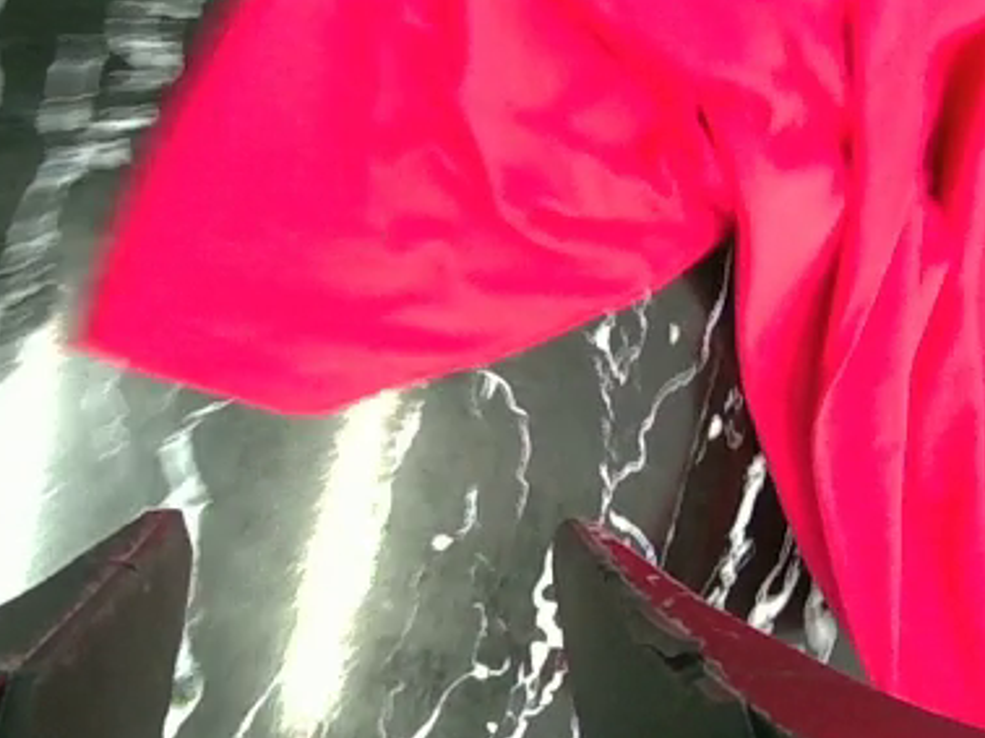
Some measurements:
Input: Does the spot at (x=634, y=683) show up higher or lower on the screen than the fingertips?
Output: In the picture, the spot at (x=634, y=683) appears lower than the fingertips.
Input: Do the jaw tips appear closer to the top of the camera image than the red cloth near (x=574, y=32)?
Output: No.
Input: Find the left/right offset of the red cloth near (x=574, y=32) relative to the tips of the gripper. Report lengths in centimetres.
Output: Best guess: 6.2cm to the right.
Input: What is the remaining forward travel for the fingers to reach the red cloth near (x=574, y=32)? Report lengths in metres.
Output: Looks like 0.226m.
